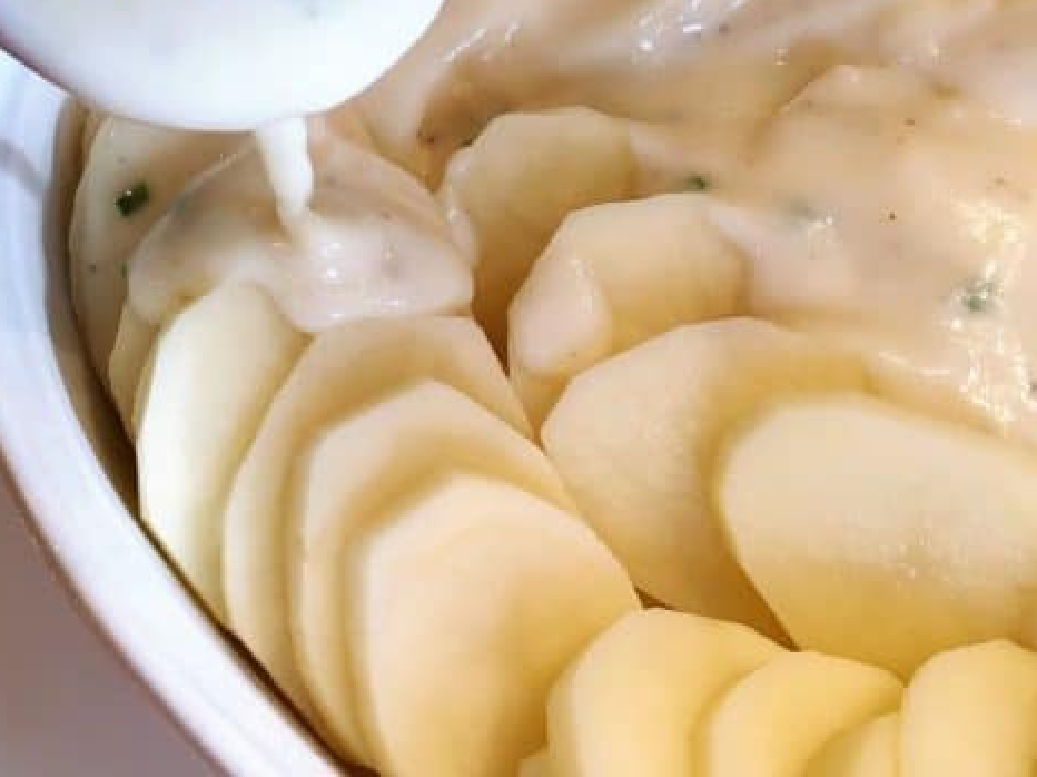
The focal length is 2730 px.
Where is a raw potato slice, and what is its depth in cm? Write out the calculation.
Location: (308, 412)
Edge pixels: (228, 608), (428, 319)
Apparent size = sqrt((428 - 228)^2 + (608 - 319)^2) = 351 px
True size: about 5.8 cm
Depth = focal length * true size / apparent size = 2730 * 5.8 / 351 = 45.1 cm
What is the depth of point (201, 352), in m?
0.455
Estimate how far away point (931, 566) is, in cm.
45.0
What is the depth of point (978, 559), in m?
0.448
